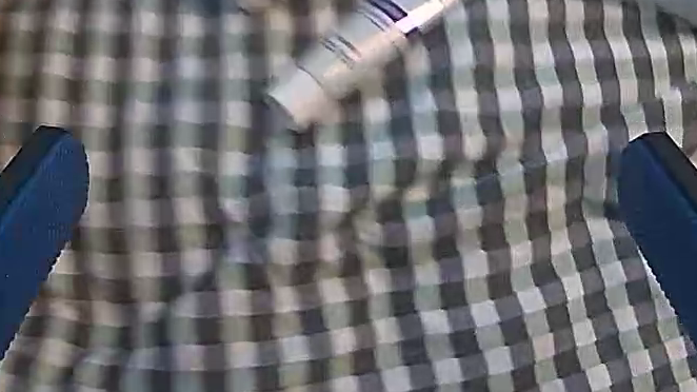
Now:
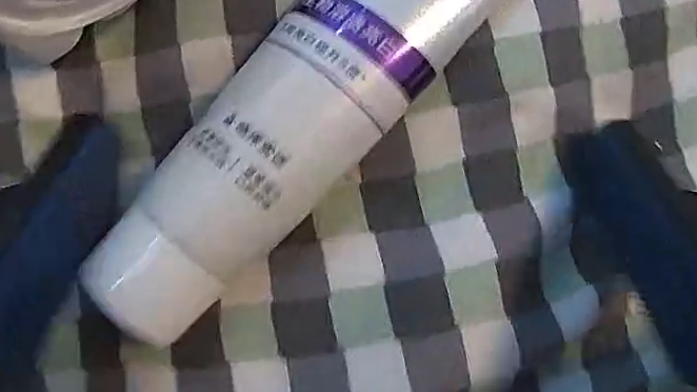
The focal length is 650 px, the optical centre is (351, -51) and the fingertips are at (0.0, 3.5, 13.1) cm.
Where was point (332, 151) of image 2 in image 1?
[378, 55]
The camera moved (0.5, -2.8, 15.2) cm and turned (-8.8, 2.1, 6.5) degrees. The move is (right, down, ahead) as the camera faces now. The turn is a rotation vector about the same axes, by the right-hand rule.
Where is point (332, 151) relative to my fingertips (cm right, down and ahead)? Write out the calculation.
Same point in image 1: (378, 55)
Lens distortion: small
Corrected for the turn = (378, 55) rotated by (8.8, -2.1, -6.5) degrees = (360, -48)
Shift in y = -48 - 151 = -199 px
Pixels from centre = -48 - (-51) = 3 px
Depth = (focal length * move down - pixels from centre * move ahead) / shift = (650 * (-2.8) - 3 * 15.2) / (-199) = (-1820 - 45.6) / (-199) = -1865.6 / (-199) = 9.4 cm
Right of the camera = (x - centre x) * depth / focal length = (332 - 351) * 9.4 / 650 = -0.3 cm
Down from the camera = (y - centre y) * depth / focal length = (151 - (-51)) * 9.4 / 650 = 2.9 cm
Offset = (right, down, depth) - fingertips = (-0.3, 2.9, 9.4) - (0.0, 3.5, 13.1) = (-0.3, -0.6, -3.7) cm
Would the fingertips close on that exact spot? maybe
